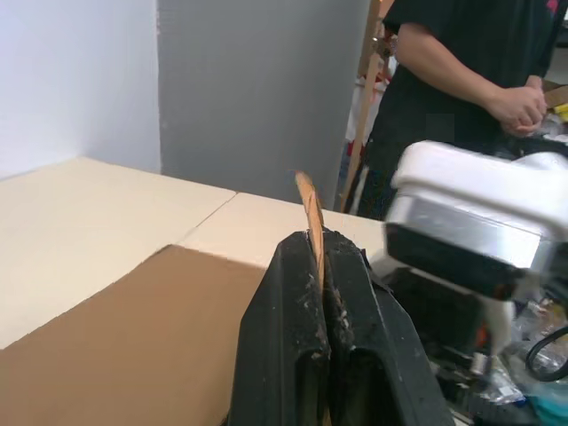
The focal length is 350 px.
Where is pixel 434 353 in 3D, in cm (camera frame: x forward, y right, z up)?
(11.5, 5.0, -4.6)

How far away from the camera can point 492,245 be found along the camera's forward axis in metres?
0.09

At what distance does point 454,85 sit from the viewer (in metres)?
0.81

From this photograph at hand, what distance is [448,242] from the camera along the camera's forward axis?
91 millimetres

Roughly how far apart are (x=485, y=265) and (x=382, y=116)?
0.88 metres

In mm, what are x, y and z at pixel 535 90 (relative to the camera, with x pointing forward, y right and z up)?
(811, 589, 289)

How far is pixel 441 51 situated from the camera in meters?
0.81

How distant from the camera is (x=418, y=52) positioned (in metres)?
0.81

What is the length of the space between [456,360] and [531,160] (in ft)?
0.22

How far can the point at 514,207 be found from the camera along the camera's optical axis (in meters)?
0.09

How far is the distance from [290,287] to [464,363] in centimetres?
8.4

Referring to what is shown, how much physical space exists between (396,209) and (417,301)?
3.9 cm

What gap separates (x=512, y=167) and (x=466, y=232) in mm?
21

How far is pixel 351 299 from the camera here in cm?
6.4

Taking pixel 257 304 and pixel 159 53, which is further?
pixel 159 53

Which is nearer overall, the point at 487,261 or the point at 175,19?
the point at 487,261

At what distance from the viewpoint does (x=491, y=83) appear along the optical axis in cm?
81.0

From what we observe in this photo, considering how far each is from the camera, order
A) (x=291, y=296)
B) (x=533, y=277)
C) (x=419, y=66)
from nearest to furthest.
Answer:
(x=291, y=296) < (x=533, y=277) < (x=419, y=66)

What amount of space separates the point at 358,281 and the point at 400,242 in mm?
31

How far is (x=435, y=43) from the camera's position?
2.646 feet

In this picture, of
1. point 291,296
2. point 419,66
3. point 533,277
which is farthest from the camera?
point 419,66

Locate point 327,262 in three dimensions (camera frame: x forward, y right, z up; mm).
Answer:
(78, 10, -11)

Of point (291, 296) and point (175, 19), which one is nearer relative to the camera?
point (291, 296)
